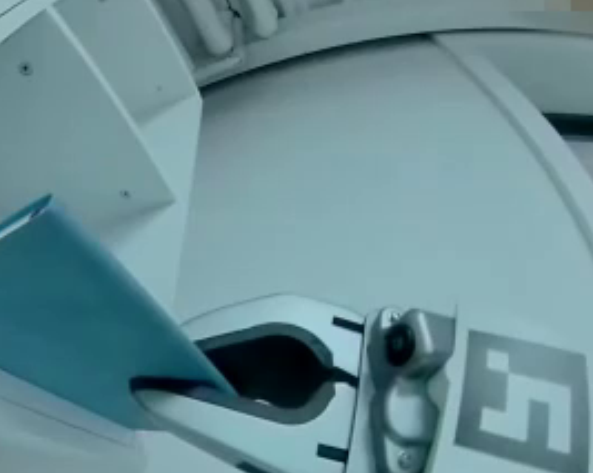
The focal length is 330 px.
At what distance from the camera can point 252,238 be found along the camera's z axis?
2.788 feet

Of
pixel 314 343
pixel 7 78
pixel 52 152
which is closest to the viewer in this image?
pixel 314 343

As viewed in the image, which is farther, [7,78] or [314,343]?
[7,78]

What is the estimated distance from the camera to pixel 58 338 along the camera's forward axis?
0.11 metres

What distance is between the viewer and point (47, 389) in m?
0.14

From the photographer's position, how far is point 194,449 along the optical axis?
1.677ft

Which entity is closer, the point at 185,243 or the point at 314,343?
the point at 314,343

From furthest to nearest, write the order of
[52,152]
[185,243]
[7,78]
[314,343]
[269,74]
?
[269,74] > [185,243] > [52,152] > [7,78] > [314,343]

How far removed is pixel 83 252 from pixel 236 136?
3.831 ft

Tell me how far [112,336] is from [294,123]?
1.13 m

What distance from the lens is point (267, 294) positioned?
0.73 metres

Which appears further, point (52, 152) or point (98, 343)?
point (52, 152)

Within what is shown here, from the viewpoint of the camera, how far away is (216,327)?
0.526 ft

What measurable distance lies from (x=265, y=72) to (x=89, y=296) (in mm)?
1577

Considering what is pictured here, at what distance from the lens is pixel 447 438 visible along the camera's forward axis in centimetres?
10.9

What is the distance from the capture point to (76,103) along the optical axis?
31.0 centimetres

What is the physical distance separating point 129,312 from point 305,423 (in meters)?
0.09

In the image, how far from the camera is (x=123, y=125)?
34.1 cm

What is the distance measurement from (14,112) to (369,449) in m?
0.43

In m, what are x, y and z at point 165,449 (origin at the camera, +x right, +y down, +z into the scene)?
(-0.224, 0.396, 0.512)

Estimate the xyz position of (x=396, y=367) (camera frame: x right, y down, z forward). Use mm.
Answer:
(45, 52, 143)

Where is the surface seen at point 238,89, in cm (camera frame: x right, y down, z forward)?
(-19.9, -60.5, 143.7)

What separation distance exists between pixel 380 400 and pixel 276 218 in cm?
75.8
